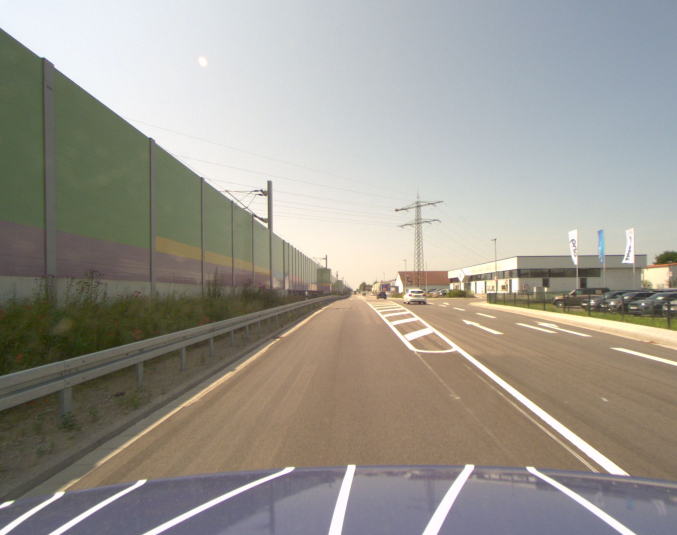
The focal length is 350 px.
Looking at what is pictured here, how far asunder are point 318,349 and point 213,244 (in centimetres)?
920

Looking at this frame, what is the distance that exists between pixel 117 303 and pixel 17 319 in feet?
11.8

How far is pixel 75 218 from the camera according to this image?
848 centimetres

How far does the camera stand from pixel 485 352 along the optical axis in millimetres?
9009

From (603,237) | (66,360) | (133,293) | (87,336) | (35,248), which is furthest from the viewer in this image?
(603,237)

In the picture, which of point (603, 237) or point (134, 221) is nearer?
point (134, 221)

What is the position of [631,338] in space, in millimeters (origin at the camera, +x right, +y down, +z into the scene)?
(9671, 2336, 10946)

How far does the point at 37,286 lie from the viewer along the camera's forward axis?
735 cm

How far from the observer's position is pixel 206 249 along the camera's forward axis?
50.8 feet

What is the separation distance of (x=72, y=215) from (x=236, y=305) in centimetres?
626

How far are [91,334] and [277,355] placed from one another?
3857mm

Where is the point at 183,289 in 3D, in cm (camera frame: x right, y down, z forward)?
(-576, 86, 1335)

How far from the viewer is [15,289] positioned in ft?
22.6

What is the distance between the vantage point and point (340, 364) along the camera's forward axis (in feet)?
24.3

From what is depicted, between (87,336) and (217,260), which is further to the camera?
(217,260)

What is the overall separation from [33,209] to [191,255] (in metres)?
6.78

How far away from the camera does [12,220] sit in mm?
6932

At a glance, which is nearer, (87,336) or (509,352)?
(87,336)

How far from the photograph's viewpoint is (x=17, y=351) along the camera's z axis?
5614mm

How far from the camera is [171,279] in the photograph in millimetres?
12566

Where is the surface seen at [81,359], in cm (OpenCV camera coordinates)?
(-424, 154, 588)

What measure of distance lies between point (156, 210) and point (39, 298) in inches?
225

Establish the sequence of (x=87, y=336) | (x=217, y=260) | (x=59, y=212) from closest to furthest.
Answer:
(x=87, y=336)
(x=59, y=212)
(x=217, y=260)
